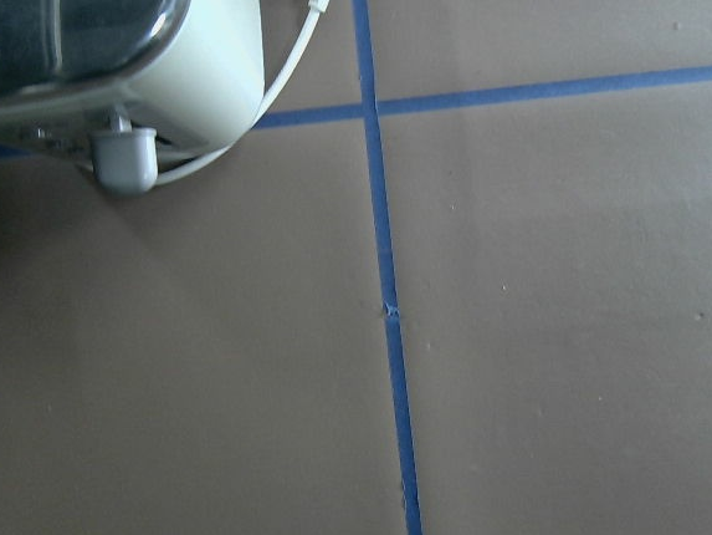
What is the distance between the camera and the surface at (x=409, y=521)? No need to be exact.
Its depth is about 39 cm.
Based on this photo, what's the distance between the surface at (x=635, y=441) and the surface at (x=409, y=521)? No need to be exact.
approx 16 cm
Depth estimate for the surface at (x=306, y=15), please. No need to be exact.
Depth: 37 cm.
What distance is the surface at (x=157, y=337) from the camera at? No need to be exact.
Roughly 38 cm.
